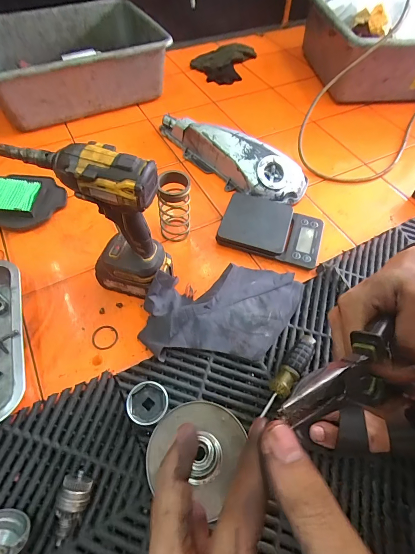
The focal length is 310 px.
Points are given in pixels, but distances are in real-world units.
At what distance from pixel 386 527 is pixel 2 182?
826mm

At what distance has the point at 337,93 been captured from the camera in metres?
0.811

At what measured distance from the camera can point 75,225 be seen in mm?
600

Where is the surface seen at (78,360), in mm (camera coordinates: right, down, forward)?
(-194, 126, 468)

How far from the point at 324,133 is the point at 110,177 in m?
0.715

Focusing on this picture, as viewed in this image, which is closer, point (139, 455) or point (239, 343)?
point (139, 455)

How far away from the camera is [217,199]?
2.177 ft

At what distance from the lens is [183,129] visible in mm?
715

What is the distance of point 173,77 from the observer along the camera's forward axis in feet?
2.966

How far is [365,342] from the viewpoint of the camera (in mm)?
207

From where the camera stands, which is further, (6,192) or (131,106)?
(131,106)

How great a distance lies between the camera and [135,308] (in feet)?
1.689

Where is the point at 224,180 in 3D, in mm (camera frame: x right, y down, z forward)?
(38, -213, 679)

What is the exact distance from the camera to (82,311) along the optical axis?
50.5 centimetres

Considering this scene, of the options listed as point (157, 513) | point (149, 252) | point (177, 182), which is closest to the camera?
point (157, 513)

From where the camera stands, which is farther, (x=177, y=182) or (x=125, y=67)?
(x=125, y=67)

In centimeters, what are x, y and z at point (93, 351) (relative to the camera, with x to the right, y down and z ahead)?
(-17.5, 11.4, 47.5)

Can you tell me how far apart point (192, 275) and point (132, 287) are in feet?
0.352

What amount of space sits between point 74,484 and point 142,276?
0.883ft

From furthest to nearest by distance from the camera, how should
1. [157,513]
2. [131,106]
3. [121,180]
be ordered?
[131,106] > [121,180] > [157,513]

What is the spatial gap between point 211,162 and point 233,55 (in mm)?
521

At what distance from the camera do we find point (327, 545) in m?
0.104

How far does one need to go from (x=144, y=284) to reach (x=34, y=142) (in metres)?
0.507
